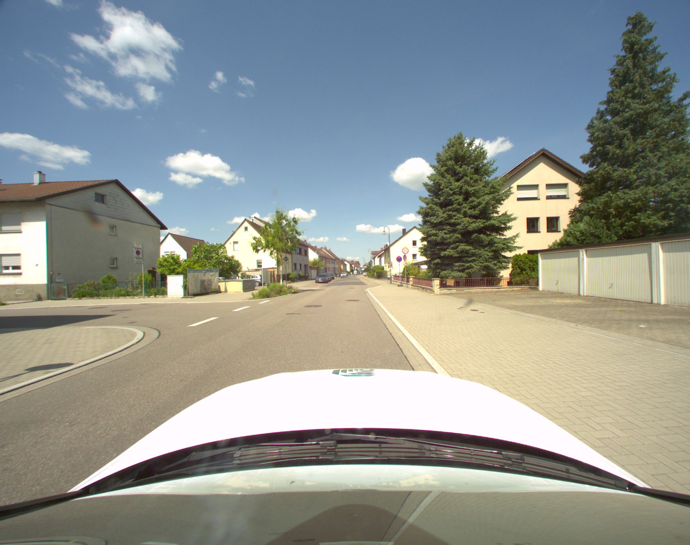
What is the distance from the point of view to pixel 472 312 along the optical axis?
28.6 ft

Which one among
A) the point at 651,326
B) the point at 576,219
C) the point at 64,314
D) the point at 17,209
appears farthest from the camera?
the point at 17,209

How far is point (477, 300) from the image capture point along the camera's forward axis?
11867 millimetres

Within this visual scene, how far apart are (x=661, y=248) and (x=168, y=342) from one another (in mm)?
15611

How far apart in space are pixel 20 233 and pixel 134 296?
9.28 meters

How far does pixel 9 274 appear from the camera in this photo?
18.8 m

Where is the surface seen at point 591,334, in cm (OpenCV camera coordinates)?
(505, 131, 539)

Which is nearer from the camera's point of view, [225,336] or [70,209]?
[225,336]

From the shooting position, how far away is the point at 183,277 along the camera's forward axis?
60.2 ft

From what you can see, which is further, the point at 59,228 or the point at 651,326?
the point at 59,228

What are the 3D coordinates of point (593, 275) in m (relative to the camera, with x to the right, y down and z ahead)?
(10.99, 0.21, 11.64)

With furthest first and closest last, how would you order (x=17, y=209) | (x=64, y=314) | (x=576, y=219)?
1. (x=17, y=209)
2. (x=576, y=219)
3. (x=64, y=314)

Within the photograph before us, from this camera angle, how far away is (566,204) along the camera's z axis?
2161 centimetres

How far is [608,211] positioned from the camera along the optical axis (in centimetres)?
1479

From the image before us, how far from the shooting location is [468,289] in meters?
15.9

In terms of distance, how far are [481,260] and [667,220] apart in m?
8.98

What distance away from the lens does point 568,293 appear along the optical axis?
1300 cm

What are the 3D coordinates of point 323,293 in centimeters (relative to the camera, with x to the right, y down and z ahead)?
(-207, 172, 2036)

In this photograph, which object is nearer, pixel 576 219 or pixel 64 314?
pixel 64 314

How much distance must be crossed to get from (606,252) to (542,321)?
757 centimetres

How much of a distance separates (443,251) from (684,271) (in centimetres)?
1005

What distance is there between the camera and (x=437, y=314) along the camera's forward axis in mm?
8635

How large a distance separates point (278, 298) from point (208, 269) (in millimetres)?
8287
